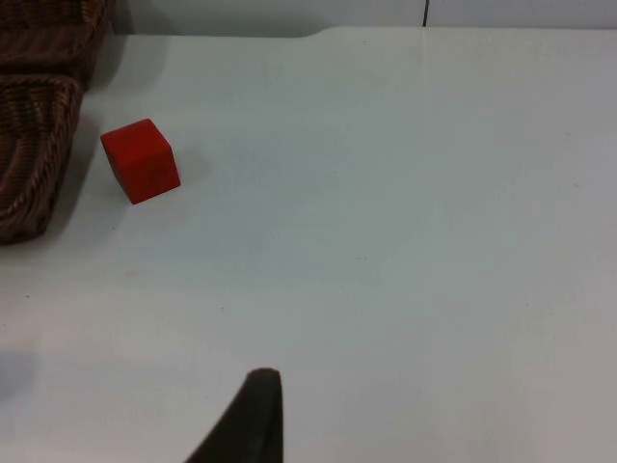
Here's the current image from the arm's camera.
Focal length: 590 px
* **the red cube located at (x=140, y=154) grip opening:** 5.4 cm
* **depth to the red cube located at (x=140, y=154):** 51.5 cm
